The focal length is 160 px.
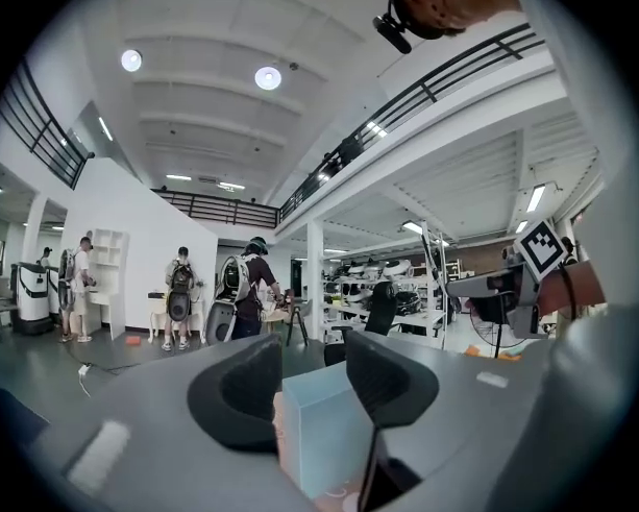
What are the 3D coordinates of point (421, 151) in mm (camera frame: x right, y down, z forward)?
(1064, -1080, 1289)

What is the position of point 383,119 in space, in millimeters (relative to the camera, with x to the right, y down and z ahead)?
(1003, -2132, 1898)

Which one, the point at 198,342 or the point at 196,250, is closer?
the point at 198,342

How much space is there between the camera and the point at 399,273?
169.8 cm

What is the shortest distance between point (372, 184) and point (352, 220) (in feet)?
6.72

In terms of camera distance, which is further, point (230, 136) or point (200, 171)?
point (200, 171)

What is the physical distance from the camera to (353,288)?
9.477 ft

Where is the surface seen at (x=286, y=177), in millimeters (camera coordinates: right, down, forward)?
(-1276, -3021, 5603)

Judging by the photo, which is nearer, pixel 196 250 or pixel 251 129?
pixel 196 250

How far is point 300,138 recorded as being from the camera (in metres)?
4.34

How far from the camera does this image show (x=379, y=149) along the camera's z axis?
5.347 ft

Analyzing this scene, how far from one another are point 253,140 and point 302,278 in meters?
6.62

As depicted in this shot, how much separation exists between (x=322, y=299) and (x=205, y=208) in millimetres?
4456

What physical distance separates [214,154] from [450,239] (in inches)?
388.03

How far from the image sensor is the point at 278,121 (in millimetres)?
4284

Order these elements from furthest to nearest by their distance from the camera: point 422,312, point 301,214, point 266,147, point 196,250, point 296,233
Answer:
point 266,147, point 296,233, point 301,214, point 196,250, point 422,312

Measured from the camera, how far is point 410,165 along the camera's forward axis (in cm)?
146.0

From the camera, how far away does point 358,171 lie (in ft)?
6.68

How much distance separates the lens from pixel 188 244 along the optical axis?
256.5 cm

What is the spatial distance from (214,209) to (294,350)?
4.64 metres

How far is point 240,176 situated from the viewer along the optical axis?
6.67 meters

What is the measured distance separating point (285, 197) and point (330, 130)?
4.21m

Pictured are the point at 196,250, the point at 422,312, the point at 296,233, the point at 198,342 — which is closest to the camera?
the point at 422,312
